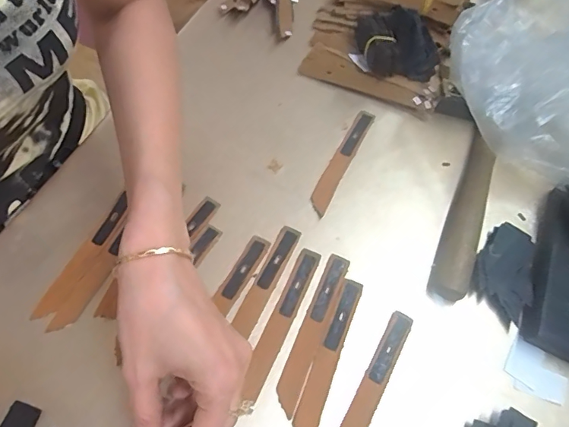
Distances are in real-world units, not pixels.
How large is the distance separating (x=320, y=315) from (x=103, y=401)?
164 mm

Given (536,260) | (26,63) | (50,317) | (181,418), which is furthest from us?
(536,260)

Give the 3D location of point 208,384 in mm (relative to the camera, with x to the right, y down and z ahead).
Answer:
(-41, 92, 234)

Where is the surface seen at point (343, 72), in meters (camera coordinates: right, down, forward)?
(0.059, -0.142, 0.448)

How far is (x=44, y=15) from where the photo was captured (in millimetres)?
218

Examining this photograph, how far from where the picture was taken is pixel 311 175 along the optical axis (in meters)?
0.40

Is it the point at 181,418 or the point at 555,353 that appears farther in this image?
the point at 555,353

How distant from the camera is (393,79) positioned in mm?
444

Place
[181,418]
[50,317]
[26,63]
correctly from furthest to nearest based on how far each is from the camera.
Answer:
[50,317] > [181,418] > [26,63]

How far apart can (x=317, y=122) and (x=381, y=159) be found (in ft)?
0.23

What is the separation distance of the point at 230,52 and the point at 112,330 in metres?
0.30

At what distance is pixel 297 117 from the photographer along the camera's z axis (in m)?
0.42

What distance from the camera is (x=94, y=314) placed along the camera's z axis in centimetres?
32.0

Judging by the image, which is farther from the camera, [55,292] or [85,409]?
[55,292]

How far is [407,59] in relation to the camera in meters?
0.44

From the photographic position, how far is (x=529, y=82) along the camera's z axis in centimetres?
36.1

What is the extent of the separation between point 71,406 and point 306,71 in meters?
0.36

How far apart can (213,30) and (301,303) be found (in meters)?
0.32

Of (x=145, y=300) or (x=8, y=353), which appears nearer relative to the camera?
(x=145, y=300)

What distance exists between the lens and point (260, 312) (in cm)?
33.3

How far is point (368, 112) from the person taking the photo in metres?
0.43

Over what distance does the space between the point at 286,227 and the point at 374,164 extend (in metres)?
0.11

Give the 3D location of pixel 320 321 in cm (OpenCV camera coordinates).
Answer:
(2.7, 8.1, 33.4)
